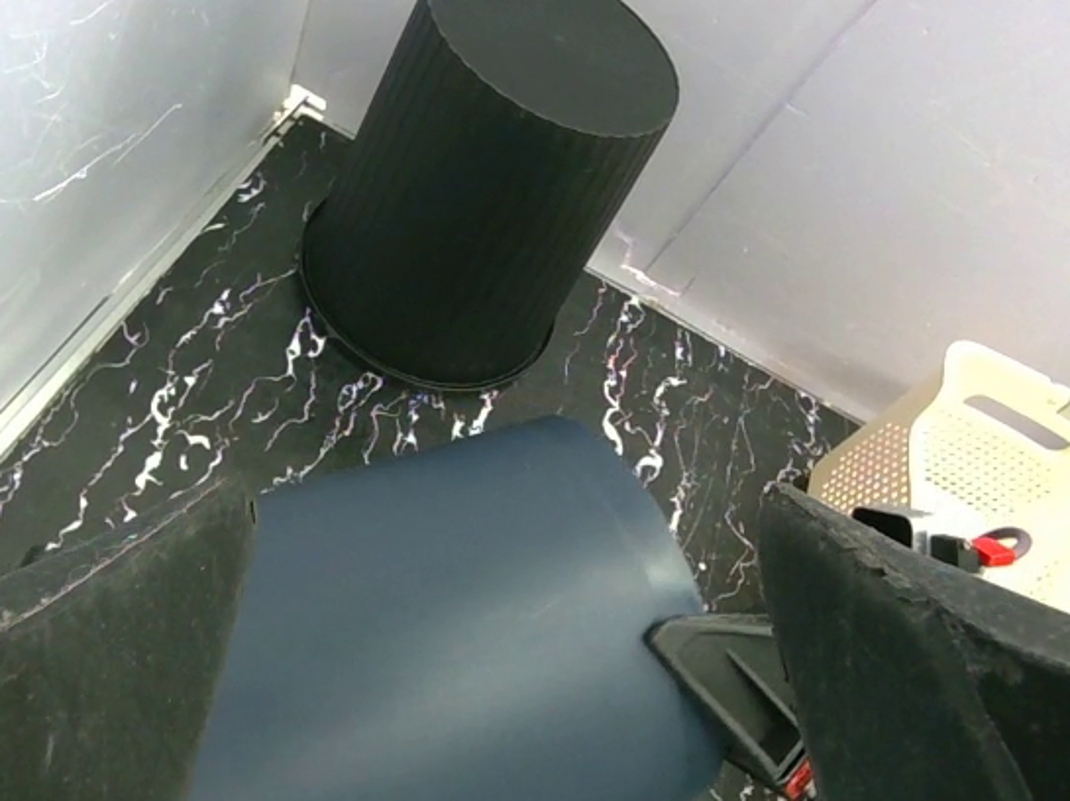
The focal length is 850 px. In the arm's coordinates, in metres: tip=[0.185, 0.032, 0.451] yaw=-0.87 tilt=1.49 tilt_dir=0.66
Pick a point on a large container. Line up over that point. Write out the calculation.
Large container: pixel (456, 711)
Where the gripper would land: (284, 728)
Offset right in the picture ≈ 0.062 m
Offset up in the picture ≈ 0.011 m
Picture right, in the arm's axes = (cos(yaw), sin(yaw)) = (cos(-0.87), sin(-0.87)) = (0.645, -0.764)
Picture up, in the arm's axes = (-sin(yaw), cos(yaw)) = (0.764, 0.645)
Move = offset right × picture right + offset up × picture up = 0.062 × (0.645, -0.764) + 0.011 × (0.764, 0.645) = (0.048, -0.040) m
Goal = tip + move = (0.185, 0.032) + (0.048, -0.040) = (0.233, -0.008) m
Distance to move = √(0.048² + (-0.040)²) = 0.062 m
Lined up before the move (within 0.02 m)? 0.062 ≥ 0.02, so no
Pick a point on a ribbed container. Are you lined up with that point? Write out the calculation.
Ribbed container: pixel (519, 112)
Where the gripper would land: (284, 728)
Offset right in the picture ≈ 0.079 m
Offset up in the picture ≈ 0.349 m
Picture right, in the arm's axes = (cos(yaw), sin(yaw)) = (cos(-0.87), sin(-0.87)) = (0.645, -0.764)
Picture up, in the arm's axes = (-sin(yaw), cos(yaw)) = (0.764, 0.645)
Move = offset right × picture right + offset up × picture up = 0.079 × (0.645, -0.764) + 0.349 × (0.764, 0.645) = (0.318, 0.165) m
Goal = tip + move = (0.185, 0.032) + (0.318, 0.165) = (0.503, 0.197) m
Distance to move = √(0.318² + 0.165²) = 0.358 m
Lined up (within 0.02 m)? 0.358 ≥ 0.02, so no
